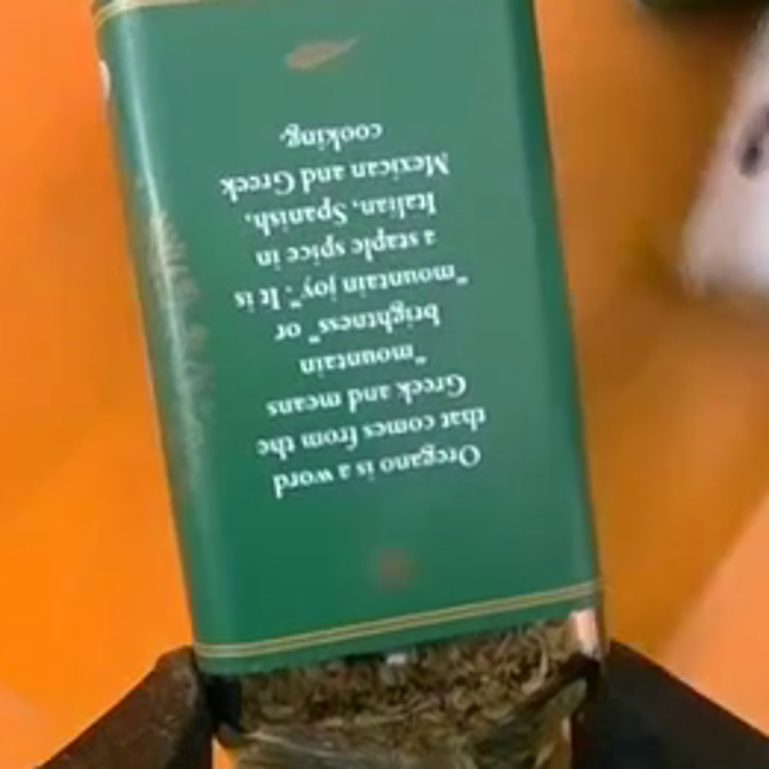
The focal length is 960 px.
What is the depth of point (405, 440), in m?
0.09
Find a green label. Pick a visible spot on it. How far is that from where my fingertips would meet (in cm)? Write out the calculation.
Where the fingertips would meet: at (383, 688), depth ≈ 11.0 cm
Green label: at (328, 110), depth ≈ 8.9 cm
Ahead = object depth - fingertip depth = 8.9 - 11.0 = -2.1 cm
Right of the fingertips ≈ -0.7 cm
Down from the fingertips ≈ -5.8 cm
Straight-line distance = sqrt(ahead^2 + right^2 + down^2) = sqrt((-2.1)^2 + (-0.7)^2 + (-5.8)^2) = 6.2 cm
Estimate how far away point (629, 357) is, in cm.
15.2
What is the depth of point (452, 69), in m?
0.09
